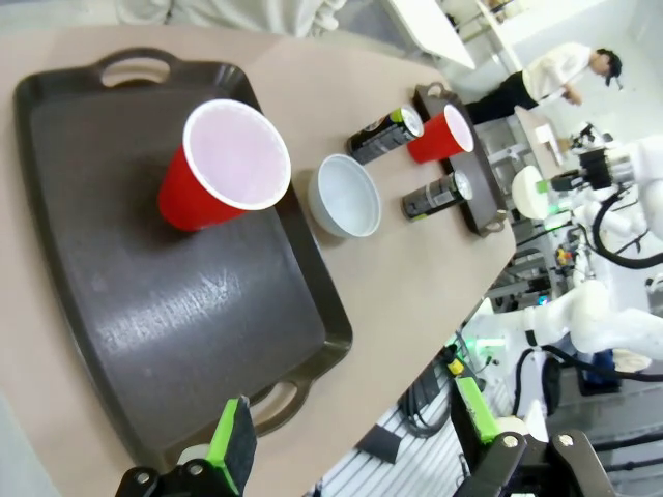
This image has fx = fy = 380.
please estimate depth for the spot at pixel (307, 229)
(in centimetres) ~43.9 centimeters
Tell me the distance from the viewpoint to the spot at pixel (385, 472). (in centimetres) ~66.2 centimeters
How much distance lies between the spot at pixel (365, 440) and the spot at pixel (385, 472), point to point? (in centimetres) ~10.3 centimeters
